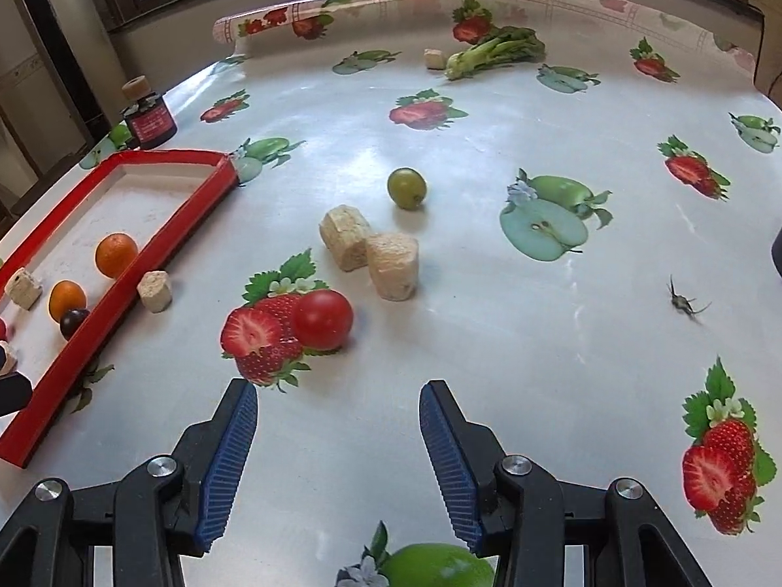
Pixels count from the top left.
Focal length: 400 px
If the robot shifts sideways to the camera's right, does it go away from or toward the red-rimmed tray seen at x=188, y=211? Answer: away from
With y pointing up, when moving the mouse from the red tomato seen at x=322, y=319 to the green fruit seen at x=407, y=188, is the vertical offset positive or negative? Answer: positive
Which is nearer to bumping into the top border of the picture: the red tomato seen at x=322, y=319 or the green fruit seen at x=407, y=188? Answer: the green fruit
